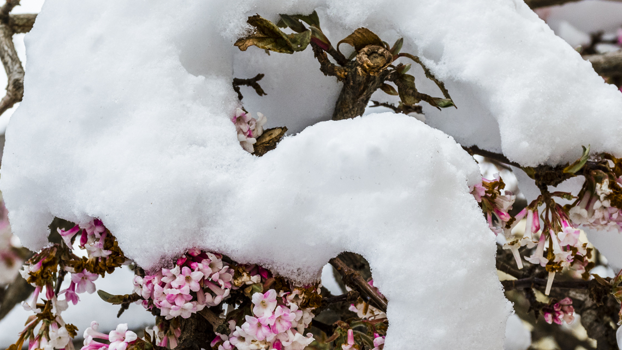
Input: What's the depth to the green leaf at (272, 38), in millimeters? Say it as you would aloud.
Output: four hundred thirty-four millimetres
